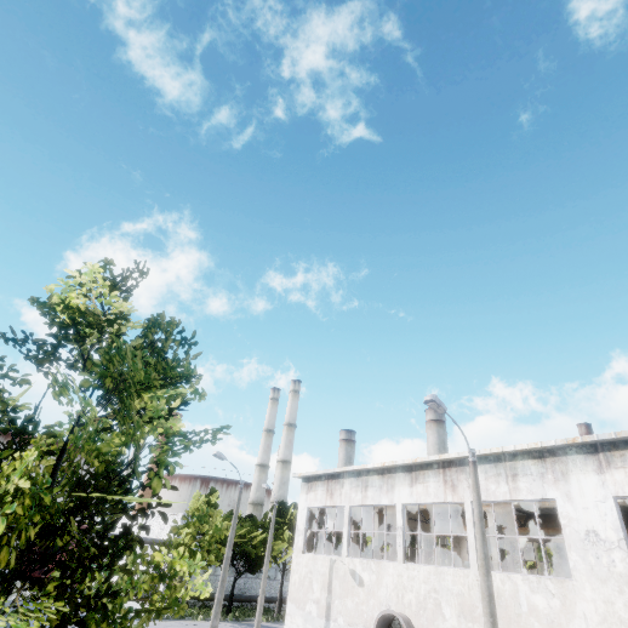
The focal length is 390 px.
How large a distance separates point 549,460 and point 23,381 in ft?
59.2

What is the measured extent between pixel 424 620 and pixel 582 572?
24.1 feet

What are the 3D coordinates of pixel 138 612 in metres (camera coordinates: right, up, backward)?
(-2.44, -4.19, -5.67)

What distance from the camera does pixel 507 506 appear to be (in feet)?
63.4

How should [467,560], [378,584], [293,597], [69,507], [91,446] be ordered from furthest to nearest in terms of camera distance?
1. [467,560]
2. [293,597]
3. [378,584]
4. [91,446]
5. [69,507]

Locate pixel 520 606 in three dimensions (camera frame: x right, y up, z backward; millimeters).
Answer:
(7876, -11122, -14873)

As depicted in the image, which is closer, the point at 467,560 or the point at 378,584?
the point at 378,584

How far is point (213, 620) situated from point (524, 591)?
1654 centimetres

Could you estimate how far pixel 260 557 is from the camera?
3847cm

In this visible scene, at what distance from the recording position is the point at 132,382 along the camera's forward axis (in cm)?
539

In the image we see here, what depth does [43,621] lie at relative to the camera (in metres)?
3.91

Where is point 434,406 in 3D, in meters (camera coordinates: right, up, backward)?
(4.28, -3.29, -13.65)

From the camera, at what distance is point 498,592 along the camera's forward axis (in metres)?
15.6

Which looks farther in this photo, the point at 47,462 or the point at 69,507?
the point at 69,507

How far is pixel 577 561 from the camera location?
14.0 m

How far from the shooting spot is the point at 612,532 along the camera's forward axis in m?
13.5

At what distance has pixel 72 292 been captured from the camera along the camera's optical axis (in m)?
6.41

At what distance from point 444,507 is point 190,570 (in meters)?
19.4

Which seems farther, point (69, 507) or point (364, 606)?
point (364, 606)

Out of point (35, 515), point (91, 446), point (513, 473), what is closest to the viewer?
point (35, 515)

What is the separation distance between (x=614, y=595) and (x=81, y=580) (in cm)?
1655

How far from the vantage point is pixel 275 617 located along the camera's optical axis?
37.7 metres

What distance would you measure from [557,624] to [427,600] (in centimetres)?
558
